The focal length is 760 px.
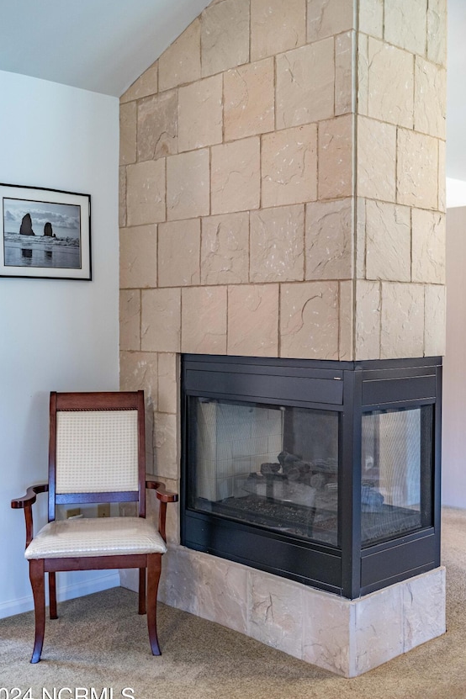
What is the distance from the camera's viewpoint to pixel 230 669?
2.74 metres

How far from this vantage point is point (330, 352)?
2.69m

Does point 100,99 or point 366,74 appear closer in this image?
point 366,74

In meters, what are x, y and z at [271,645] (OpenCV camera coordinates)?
(0.15, 1.13, 2.92)

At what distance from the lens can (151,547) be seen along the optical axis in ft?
9.36

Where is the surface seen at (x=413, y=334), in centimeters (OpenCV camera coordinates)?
(69, -6, 288)

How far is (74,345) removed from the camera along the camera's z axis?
354 centimetres

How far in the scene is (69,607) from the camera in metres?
3.40

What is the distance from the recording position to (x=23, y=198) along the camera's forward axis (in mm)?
3329

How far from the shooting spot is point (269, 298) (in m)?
2.92

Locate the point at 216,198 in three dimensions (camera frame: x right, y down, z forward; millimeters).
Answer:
(-68, -631, 3135)

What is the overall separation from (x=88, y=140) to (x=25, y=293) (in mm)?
805

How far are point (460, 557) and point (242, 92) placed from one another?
262 cm

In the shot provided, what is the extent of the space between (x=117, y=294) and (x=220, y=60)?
1.21 m

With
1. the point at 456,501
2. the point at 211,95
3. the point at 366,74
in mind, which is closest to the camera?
the point at 366,74

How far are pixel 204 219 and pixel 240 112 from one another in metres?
0.46

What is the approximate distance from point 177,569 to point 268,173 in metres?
1.75

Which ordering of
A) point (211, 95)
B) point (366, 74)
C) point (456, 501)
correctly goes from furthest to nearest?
point (456, 501), point (211, 95), point (366, 74)

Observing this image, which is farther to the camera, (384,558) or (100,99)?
(100,99)

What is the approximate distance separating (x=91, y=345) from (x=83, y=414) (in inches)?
17.2

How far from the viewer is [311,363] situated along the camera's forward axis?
2.78 m

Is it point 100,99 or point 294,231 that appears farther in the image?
point 100,99

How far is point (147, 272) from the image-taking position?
138 inches
